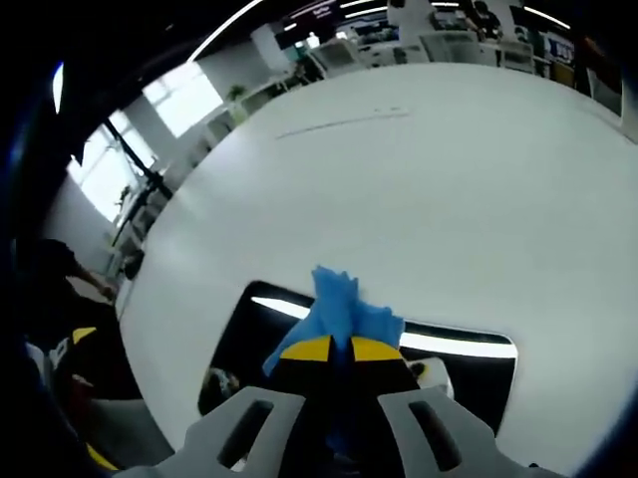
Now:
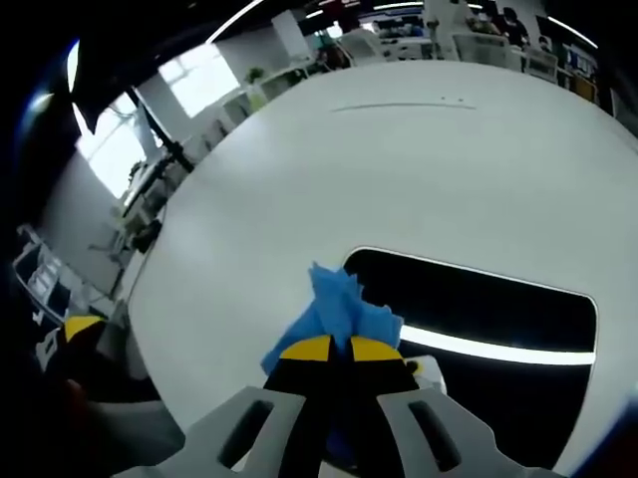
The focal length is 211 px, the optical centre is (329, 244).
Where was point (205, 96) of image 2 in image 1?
[190, 115]
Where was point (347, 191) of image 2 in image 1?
[260, 227]
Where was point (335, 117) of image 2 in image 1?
[277, 145]
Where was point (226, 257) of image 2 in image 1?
[182, 285]
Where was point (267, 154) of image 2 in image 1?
[219, 189]
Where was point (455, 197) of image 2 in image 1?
[345, 225]
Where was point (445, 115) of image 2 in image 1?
[372, 129]
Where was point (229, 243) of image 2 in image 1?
[184, 273]
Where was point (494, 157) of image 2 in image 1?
[408, 170]
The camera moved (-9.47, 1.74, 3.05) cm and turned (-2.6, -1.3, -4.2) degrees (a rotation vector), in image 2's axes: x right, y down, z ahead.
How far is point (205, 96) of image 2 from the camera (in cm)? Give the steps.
In image 1: (190, 115)
Lens distortion: too large to triangulate
Depth ≈ 307.2 cm
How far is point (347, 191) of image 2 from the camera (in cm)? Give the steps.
In image 1: (260, 227)
Lens distortion: small
Corrected for the turn = (260, 227) rotated by (2.6, 1.3, 4.2) degrees = (267, 213)
Disparity in x = 267 − 347 = -80 px
Pixels from centre = 267 − 329 = -62 px
Depth = (focal length × move right − pixels from centre × move ahead) / disparity = (211 × (-9.47) − (-62) × 3.05) / (-80) = (-1998.17 − (-189.1)) / (-80) = -1809.07 / (-80) = 22.6 cm
